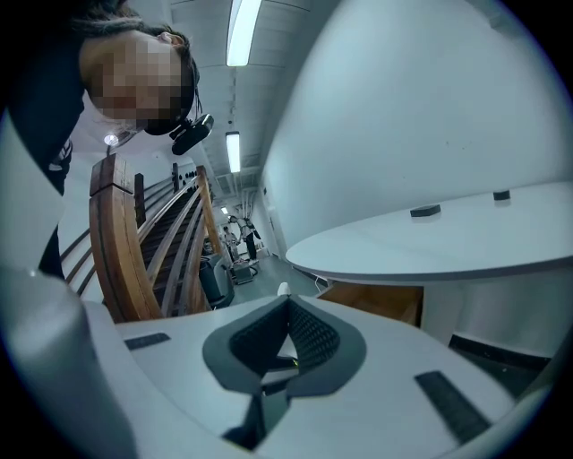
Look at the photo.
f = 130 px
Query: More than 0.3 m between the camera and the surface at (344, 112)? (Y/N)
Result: Y.
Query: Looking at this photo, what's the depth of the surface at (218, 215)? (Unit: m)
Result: 4.02
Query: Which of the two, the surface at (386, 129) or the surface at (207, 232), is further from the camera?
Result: surface at (207, 232)
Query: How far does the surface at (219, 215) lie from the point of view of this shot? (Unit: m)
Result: 4.04
